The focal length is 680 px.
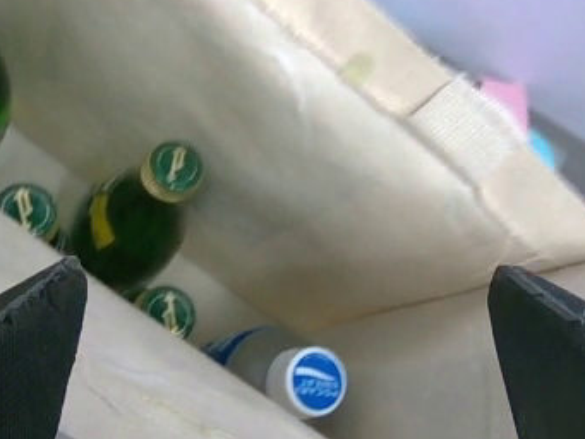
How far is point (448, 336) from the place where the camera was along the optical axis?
0.951 ft

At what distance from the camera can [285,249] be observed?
397mm

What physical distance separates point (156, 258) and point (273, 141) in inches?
5.00

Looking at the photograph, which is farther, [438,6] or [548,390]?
[438,6]

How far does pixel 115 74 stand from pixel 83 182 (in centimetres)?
15.5

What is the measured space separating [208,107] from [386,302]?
0.15 metres

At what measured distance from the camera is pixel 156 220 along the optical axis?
360mm

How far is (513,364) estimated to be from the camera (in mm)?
136

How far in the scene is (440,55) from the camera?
2.188 feet

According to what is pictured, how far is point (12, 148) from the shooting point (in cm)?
47.0

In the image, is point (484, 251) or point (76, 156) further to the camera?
point (76, 156)

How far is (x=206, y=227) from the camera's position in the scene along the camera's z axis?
1.429 ft

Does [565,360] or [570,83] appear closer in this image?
[565,360]

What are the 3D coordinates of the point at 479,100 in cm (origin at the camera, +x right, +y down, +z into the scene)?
(7.1, -4.5, 25.3)

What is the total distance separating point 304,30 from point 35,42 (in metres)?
0.19

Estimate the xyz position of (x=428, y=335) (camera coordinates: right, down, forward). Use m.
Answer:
(0.062, 0.053, 0.307)

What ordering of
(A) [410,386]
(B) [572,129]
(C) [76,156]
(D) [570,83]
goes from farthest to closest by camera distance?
(B) [572,129]
(D) [570,83]
(C) [76,156]
(A) [410,386]

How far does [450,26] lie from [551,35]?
9.3 centimetres

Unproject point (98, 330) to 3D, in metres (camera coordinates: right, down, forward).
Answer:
(-0.063, 0.036, 0.222)

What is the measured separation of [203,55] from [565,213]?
0.16 metres

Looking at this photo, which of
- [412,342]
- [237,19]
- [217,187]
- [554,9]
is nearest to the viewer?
[237,19]

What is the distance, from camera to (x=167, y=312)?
0.968ft

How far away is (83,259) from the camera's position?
1.294 ft
